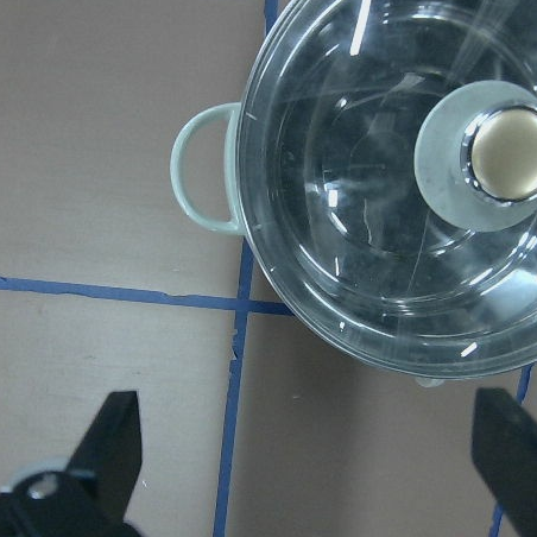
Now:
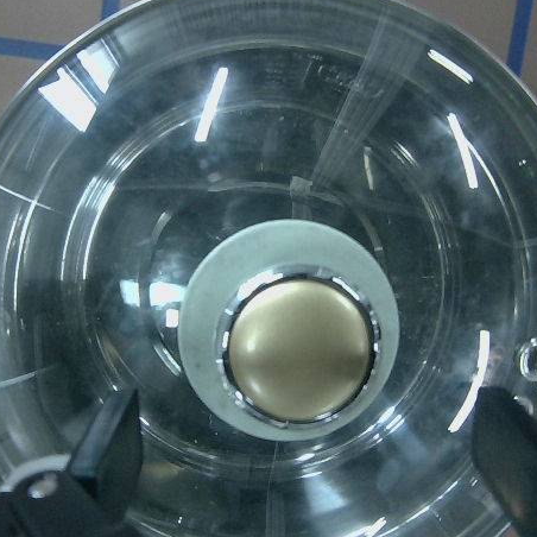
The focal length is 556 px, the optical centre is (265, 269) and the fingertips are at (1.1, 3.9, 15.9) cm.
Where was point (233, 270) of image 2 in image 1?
[455, 114]
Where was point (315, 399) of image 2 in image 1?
[527, 183]
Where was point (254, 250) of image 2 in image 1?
[468, 99]
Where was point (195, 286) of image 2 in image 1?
[427, 129]
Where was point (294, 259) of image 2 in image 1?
[499, 103]
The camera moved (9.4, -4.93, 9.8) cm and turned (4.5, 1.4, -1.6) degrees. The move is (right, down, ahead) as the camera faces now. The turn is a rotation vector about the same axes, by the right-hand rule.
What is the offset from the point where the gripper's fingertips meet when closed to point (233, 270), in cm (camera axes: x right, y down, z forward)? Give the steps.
In image 1: (455, 114)
Lens distortion: small
Corrected for the turn = (455, 114) rotated by (-4.5, -1.4, 1.6) degrees = (440, 166)
Parallax in x = 440 - 233 = 207 px
Pixels from centre = 440 - 265 = 175 px
Depth = (focal length × move right - pixels from centre × move ahead) / parallax = (556 × 9.4 - 175 × 9.8) / 207 = (5226.4 - 1715) / 207 = 3511.4 / 207 = 17.0 cm
Right of the camera = (x - centre x) × depth / focal length = (233 - 265) × 17.0 / 556 = -1.0 cm
Down from the camera = (y - centre y) × depth / focal length = (270 - 269) × 17.0 / 556 = 0.0 cm
From the fingertips = (right, down, depth) - fingertips = (-1.0, 0.0, 17.0) - (1.1, 3.9, 15.9) = (-2.1, -3.9, 1.1) cm
Between the fingers? no
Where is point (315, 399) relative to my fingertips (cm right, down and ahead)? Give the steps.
In image 1: (527, 183)
Lens distortion: small
Corrected for the turn = (527, 183) rotated by (-4.5, -1.4, 1.6) degrees = (510, 235)
Parallax in x = 510 - 315 = 195 px
Pixels from centre = 510 - 265 = 245 px
Depth = (focal length × move right - pixels from centre × move ahead) / parallax = (556 × 9.4 - 245 × 9.8) / 195 = (5226.4 - 2401) / 195 = 2825.4 / 195 = 14.5 cm
Right of the camera = (x - centre x) × depth / focal length = (315 - 265) × 14.5 / 556 = 1.3 cm
Down from the camera = (y - centre y) × depth / focal length = (399 - 269) × 14.5 / 556 = 3.4 cm
From the fingertips = (right, down, depth) - fingertips = (1.3, 3.4, 14.5) - (1.1, 3.9, 15.9) = (0.2, -0.5, -1.4) cm
Between the fingers? yes
